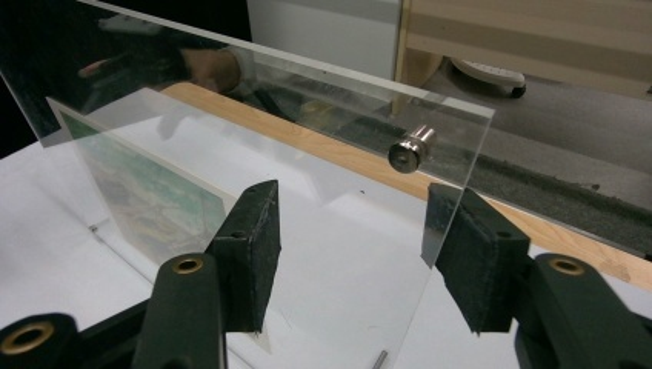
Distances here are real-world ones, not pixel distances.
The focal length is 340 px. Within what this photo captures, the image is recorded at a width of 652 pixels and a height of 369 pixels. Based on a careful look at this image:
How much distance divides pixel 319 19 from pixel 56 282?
138.3 centimetres

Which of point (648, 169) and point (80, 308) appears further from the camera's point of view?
point (648, 169)

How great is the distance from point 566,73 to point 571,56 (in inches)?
2.16

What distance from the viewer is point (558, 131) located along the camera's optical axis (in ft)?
4.581

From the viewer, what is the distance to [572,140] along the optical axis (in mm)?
1350

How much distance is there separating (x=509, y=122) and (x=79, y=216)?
1564 mm

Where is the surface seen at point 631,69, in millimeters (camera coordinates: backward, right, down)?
(-968, 890, -332)

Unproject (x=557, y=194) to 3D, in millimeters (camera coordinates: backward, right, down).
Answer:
(-1160, 811, 36)

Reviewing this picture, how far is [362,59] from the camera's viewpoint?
1438 millimetres

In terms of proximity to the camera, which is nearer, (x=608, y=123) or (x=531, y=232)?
(x=531, y=232)

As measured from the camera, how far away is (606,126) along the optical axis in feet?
4.605

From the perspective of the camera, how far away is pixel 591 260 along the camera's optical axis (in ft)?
1.042

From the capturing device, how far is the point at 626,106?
1496 mm

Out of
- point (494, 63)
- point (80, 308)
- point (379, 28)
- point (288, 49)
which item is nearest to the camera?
point (80, 308)

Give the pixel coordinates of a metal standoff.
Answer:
[411, 149]

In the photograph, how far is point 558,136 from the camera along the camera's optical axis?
1.375m

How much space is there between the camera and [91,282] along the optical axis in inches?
12.31

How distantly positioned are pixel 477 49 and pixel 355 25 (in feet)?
1.571
